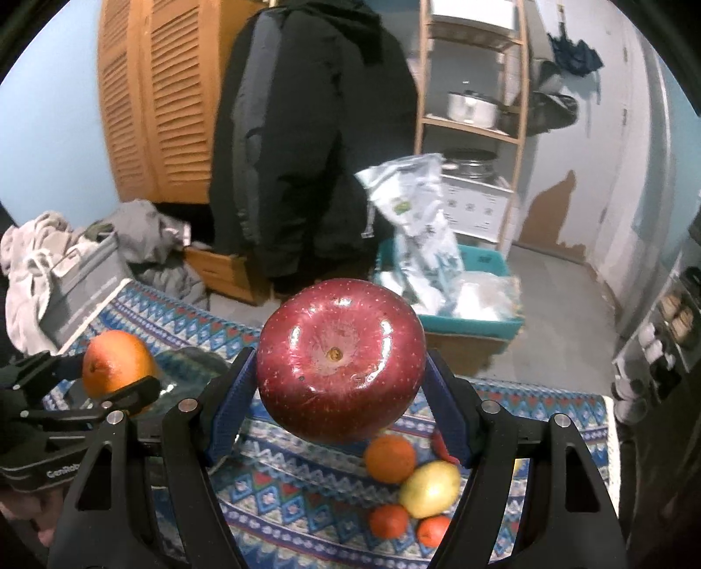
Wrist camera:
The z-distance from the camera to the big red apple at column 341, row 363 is 9 cm.
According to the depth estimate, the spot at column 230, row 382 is 8 cm from the camera.
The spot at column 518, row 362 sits 81 cm from the camera.
